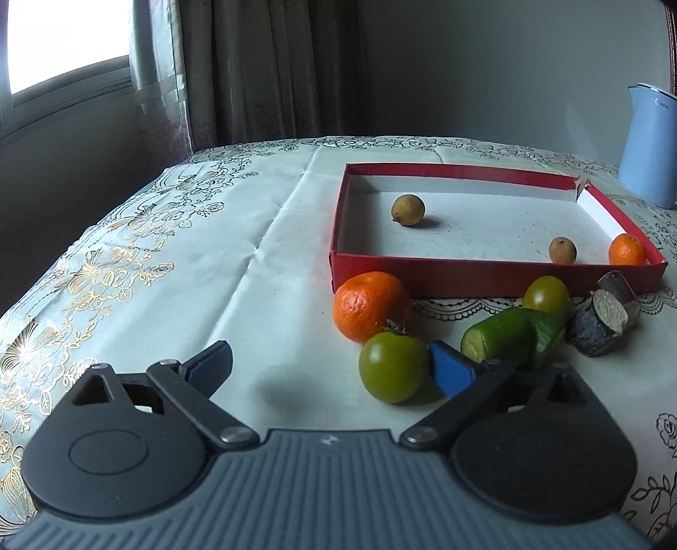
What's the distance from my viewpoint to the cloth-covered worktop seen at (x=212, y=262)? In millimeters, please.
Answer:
258
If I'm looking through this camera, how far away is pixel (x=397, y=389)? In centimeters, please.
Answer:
13.4
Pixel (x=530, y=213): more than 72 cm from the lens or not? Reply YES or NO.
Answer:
NO
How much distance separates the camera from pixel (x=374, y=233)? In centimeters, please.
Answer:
27.4
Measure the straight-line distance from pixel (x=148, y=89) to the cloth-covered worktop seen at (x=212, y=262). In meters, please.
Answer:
0.619
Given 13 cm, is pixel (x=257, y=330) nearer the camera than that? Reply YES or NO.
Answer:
NO
